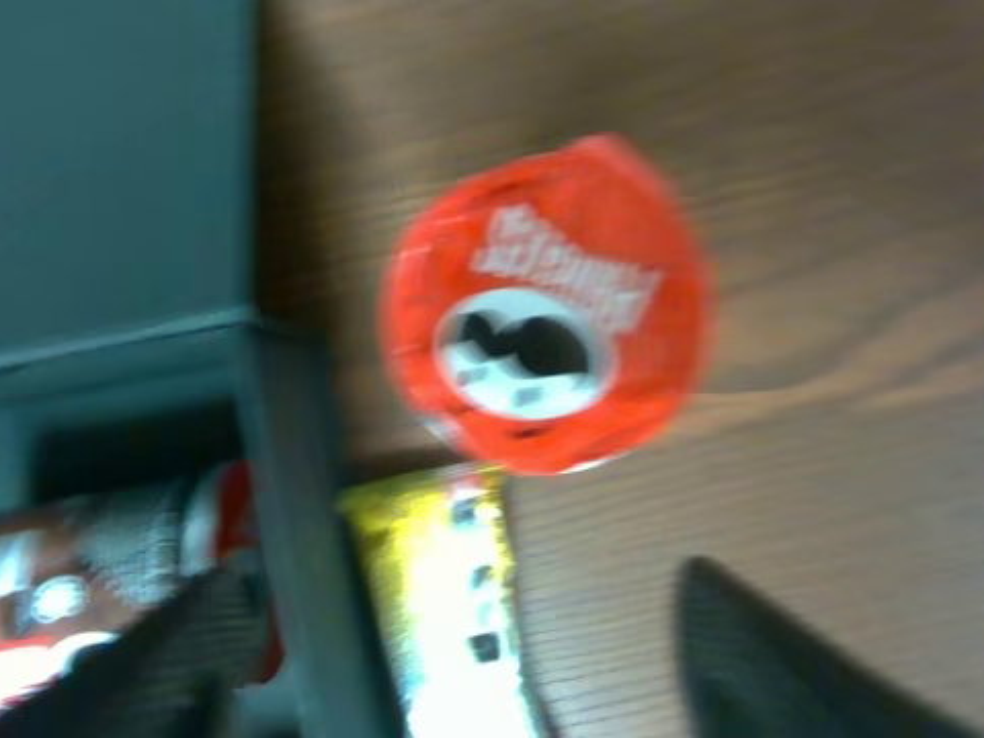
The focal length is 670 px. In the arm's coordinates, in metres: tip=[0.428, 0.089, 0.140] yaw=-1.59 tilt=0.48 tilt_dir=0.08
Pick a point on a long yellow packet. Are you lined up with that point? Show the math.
Long yellow packet: pixel (427, 521)
Spot straight below the gripper: (470, 488)
Offset right in the image ≈ -0.015 m
Offset up in the image ≈ -0.011 m
Image right, in the arm's axes = (cos(yaw), sin(yaw)) = (cos(-1.59), sin(-1.59)) = (-0.019, -1.000)
Image up, in the arm's axes = (-sin(yaw), cos(yaw)) = (1.000, -0.019)
Move = offset right * image right + offset up * image up = -0.015 * (-0.019, -1.000) + (-0.011) * (1.000, -0.019) = (-0.011, 0.015) m
Target = tip + move = (0.428, 0.089) + (-0.011, 0.015) = (0.417, 0.104) m
Length of the move = sqrt((-0.011)^2 + 0.015^2) = 0.019 m
Lined up (within 0.02 m)? 0.019 < 0.02, so yes
